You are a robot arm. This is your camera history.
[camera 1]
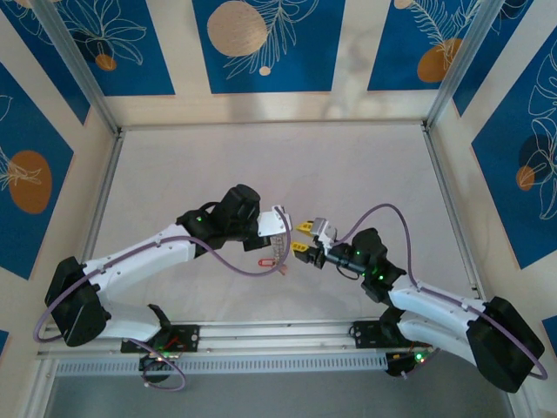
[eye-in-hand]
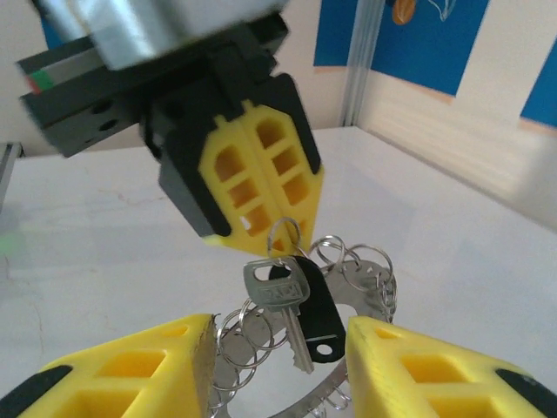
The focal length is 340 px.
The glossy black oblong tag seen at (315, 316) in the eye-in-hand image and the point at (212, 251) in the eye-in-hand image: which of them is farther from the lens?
the point at (212, 251) in the eye-in-hand image

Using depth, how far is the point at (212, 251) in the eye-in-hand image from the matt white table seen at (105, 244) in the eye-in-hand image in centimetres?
12.4 centimeters

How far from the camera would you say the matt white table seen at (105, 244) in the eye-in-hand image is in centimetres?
39.4 centimeters

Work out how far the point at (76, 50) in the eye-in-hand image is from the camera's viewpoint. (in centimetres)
9.3 centimeters

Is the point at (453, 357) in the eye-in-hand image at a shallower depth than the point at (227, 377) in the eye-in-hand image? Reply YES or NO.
YES

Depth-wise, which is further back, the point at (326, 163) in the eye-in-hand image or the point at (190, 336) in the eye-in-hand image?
the point at (326, 163) in the eye-in-hand image

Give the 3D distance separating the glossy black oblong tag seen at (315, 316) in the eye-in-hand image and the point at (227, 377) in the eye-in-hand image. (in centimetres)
4.4 centimeters

